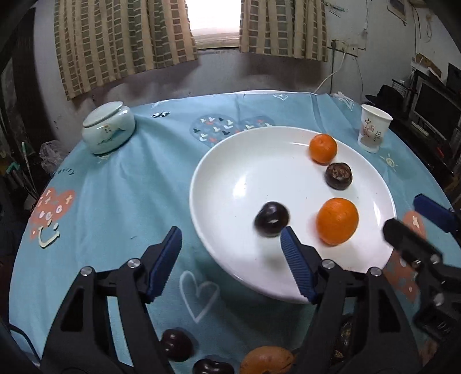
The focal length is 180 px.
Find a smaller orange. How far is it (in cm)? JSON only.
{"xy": [323, 149], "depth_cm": 22.8}
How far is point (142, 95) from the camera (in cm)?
84.5
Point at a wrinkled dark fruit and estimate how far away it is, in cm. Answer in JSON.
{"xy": [338, 175], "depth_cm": 20.1}
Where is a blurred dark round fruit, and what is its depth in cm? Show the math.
Position in the image: (272, 219)
Opposite edges: (259, 234), (283, 205)
Apparent size = √((283 − 259)² + (234 − 205)²) = 38 px
True size ≈ 3.7 cm
Distance from the camera = focal length × true size / apparent size = 180 × 3.7 / 38 = 17.5 cm
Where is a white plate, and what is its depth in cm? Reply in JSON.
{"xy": [244, 173], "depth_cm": 23.9}
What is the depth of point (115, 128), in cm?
29.8
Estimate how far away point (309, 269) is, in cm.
7.1
